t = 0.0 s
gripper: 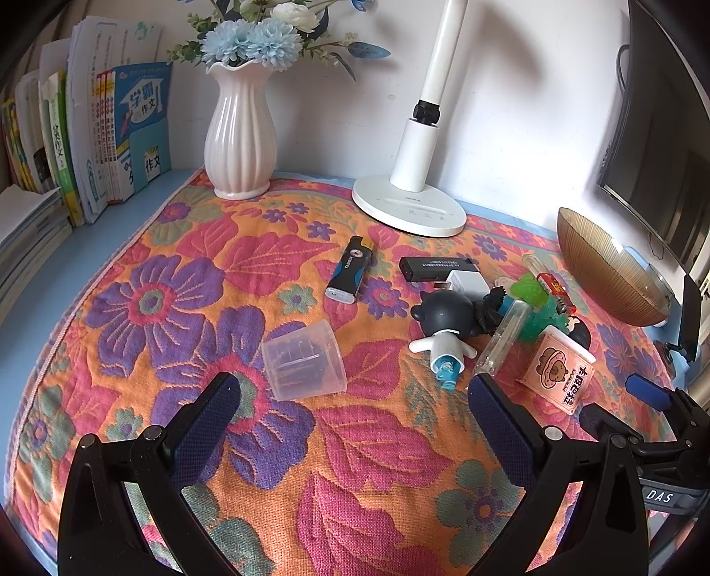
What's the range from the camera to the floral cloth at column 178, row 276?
18.3 cm
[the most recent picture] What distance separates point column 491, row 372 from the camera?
14.8 cm
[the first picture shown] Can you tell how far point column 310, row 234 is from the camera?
25.7 cm
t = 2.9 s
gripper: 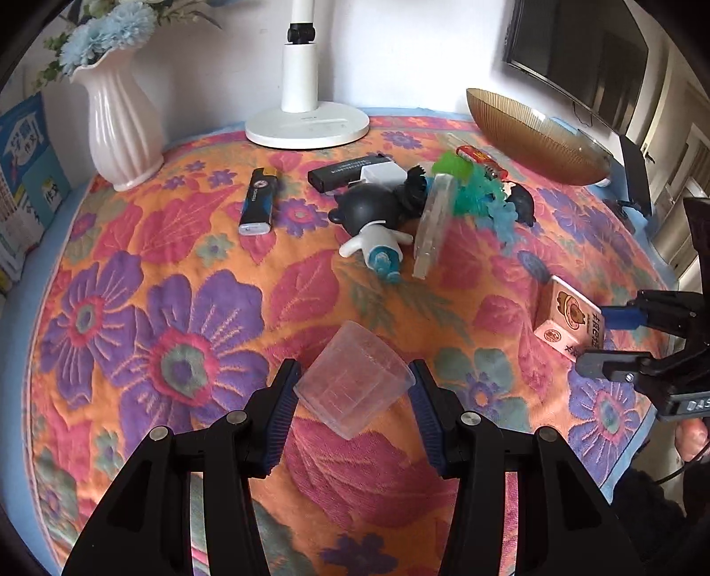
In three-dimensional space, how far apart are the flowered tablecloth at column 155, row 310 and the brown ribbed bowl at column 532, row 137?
39.9 cm
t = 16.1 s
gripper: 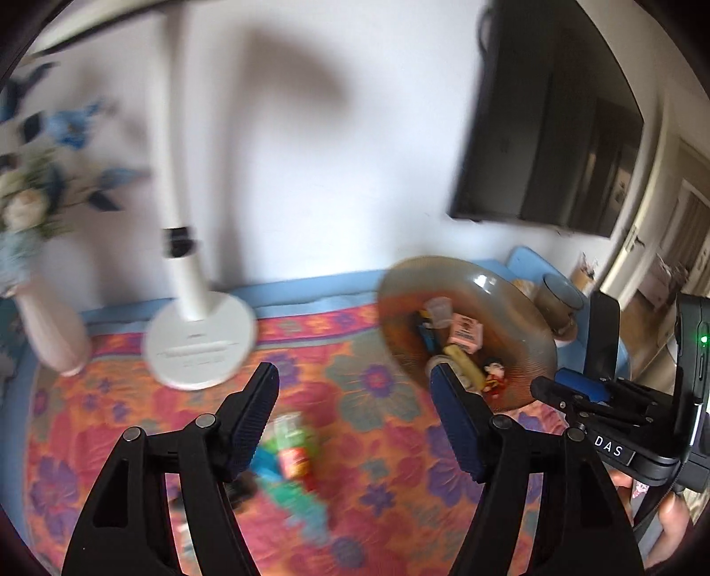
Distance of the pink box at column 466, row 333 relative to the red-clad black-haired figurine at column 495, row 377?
8.5 cm
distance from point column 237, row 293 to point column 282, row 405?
20.9 cm
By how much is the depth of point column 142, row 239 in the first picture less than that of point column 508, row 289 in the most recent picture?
19.2 cm
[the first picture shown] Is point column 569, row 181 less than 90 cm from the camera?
Yes
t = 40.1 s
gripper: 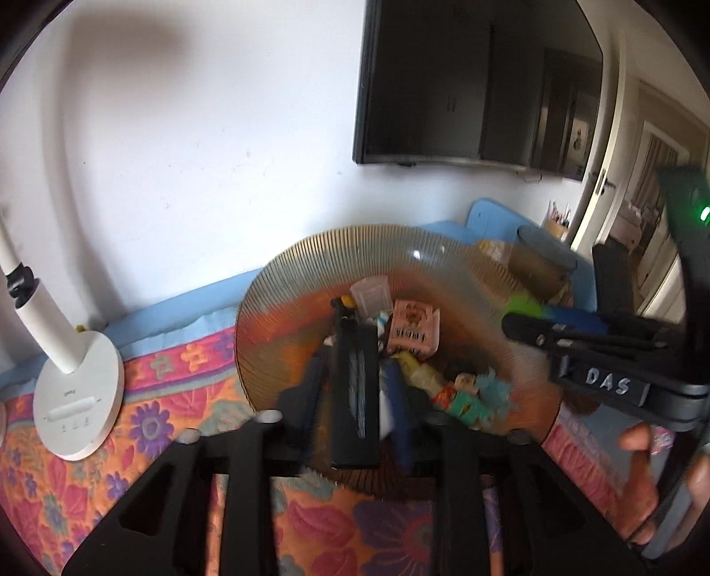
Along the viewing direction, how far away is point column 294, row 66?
21.1 cm
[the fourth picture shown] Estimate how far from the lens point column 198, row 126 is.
20.4 cm
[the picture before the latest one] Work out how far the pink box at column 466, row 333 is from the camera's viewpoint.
37.3 cm
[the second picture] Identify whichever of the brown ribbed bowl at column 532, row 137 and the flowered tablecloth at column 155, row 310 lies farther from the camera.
The brown ribbed bowl
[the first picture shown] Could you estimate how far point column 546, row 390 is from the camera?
14.8 cm
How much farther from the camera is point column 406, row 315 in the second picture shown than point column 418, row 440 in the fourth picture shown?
7.9 cm
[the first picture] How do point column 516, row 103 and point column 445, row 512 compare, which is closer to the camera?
Point column 445, row 512
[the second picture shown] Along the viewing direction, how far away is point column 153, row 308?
13.4 cm
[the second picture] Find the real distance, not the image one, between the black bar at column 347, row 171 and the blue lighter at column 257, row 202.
8.0 cm
